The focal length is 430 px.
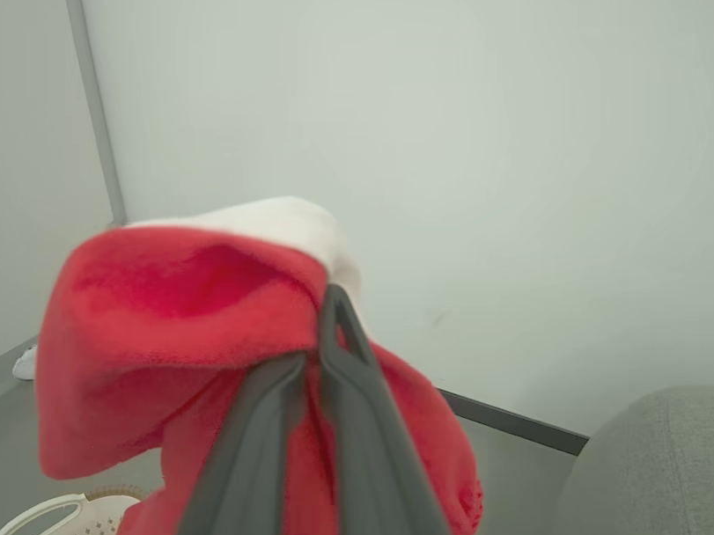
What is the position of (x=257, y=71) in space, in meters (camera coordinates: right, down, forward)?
(-0.157, -0.311, 0.683)

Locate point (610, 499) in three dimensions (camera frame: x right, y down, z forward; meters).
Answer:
(0.216, 0.200, 0.395)

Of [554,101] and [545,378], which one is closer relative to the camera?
[554,101]

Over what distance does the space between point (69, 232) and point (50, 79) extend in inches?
11.41

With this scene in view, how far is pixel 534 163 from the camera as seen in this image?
0.597m

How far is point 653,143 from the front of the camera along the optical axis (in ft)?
1.781

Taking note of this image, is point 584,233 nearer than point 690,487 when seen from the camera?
No

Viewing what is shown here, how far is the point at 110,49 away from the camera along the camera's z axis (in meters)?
0.768

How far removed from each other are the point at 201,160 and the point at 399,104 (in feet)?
1.274

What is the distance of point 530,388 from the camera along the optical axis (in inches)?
29.26

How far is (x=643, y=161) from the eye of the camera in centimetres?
55.4

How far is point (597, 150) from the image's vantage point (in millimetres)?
566

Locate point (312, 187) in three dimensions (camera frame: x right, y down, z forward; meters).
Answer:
(-0.076, -0.134, 0.732)

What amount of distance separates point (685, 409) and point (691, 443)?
0.150 ft

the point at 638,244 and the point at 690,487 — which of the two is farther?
the point at 638,244

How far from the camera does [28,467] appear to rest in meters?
0.623

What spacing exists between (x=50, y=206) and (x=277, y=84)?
50.5 cm

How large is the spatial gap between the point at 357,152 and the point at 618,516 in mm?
530

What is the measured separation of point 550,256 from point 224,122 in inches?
21.89

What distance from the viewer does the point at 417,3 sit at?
566 millimetres

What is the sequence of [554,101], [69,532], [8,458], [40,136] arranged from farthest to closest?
[40,136]
[8,458]
[554,101]
[69,532]

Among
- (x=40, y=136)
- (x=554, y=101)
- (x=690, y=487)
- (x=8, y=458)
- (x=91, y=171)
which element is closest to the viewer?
(x=690, y=487)

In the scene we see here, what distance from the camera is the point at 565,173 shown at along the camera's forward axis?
1.935 ft
